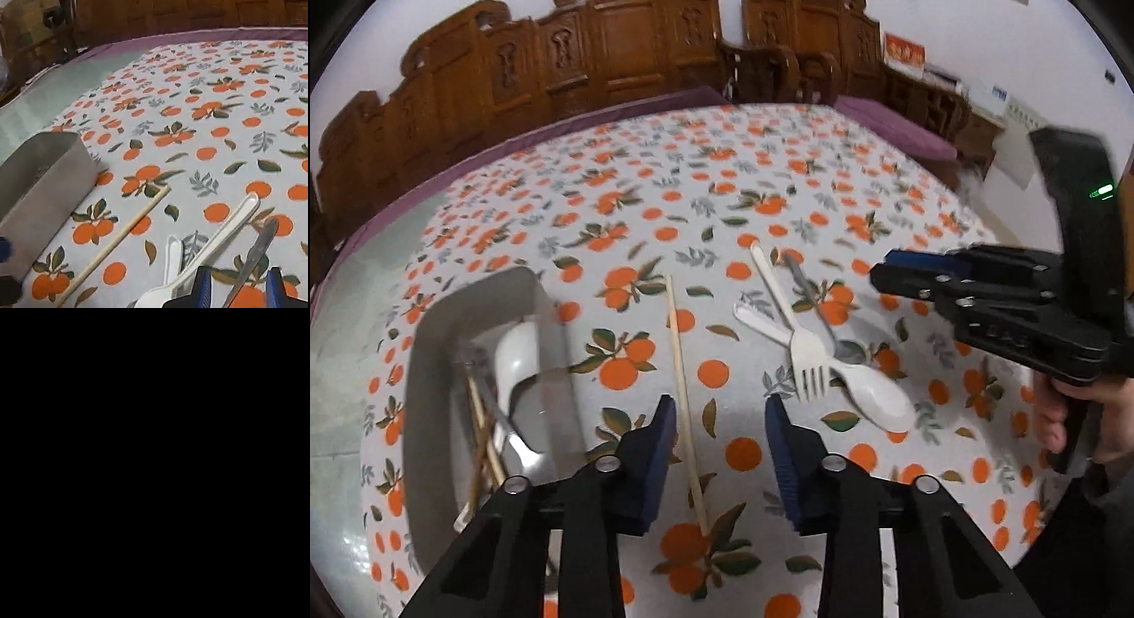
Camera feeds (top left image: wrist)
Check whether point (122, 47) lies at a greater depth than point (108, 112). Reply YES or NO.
YES
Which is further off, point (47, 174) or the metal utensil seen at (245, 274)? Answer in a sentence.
Point (47, 174), it's more distant.
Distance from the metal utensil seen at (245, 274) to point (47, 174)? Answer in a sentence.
They're about 200 mm apart.
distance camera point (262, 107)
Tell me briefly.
Depth: 343 mm.
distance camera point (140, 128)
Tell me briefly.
Estimated at 398 mm.
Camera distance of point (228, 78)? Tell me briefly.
Approximately 447 mm.
